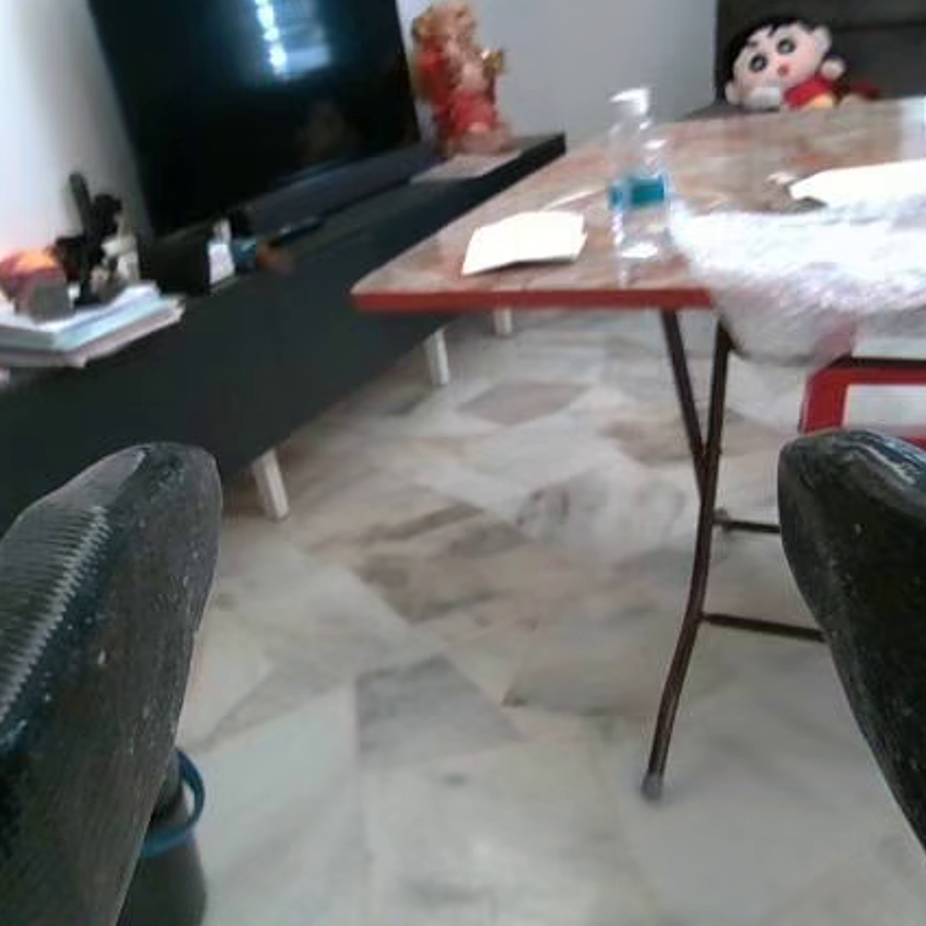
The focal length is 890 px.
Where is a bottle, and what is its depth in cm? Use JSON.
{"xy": [636, 140], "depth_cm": 74.3}
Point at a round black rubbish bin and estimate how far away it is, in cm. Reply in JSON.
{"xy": [175, 859], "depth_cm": 95.6}
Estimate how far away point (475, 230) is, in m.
0.972
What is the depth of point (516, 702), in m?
1.273
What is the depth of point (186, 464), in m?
0.093
